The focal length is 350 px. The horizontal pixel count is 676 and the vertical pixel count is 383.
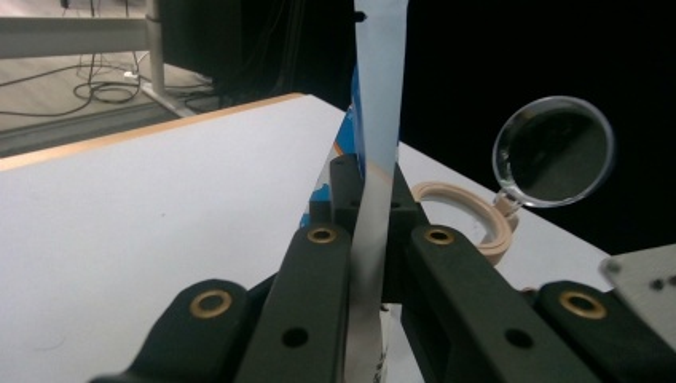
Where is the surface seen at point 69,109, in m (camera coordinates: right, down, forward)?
(-1.227, -0.373, 1.572)

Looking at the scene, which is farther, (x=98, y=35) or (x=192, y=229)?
(x=98, y=35)

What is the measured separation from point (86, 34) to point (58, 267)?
1653mm

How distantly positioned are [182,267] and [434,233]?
9.60 inches

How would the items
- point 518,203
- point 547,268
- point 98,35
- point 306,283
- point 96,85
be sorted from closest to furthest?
point 306,283 → point 518,203 → point 547,268 → point 98,35 → point 96,85

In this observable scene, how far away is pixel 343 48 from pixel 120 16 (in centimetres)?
106.0

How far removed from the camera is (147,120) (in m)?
1.647

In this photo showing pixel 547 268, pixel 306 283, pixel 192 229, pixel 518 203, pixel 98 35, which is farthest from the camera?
pixel 98 35

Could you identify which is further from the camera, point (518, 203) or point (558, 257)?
point (558, 257)

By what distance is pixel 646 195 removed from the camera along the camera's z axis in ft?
3.010

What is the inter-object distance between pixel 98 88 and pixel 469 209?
2.090m

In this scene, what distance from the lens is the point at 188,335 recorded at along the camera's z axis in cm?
5.3

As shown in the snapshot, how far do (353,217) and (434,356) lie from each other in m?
0.035

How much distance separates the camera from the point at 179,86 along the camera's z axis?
1.962 m

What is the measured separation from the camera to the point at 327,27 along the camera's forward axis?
4.578ft

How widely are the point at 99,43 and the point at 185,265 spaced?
170.5cm

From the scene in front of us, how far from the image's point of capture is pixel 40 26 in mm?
1311

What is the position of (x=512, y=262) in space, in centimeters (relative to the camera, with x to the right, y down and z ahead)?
(19.1, 7.8, 37.1)

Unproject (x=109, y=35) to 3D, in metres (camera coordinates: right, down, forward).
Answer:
(-1.017, -0.692, 1.531)

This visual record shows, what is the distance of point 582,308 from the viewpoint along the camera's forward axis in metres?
0.061

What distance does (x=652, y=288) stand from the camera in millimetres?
150

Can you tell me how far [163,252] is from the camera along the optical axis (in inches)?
10.88
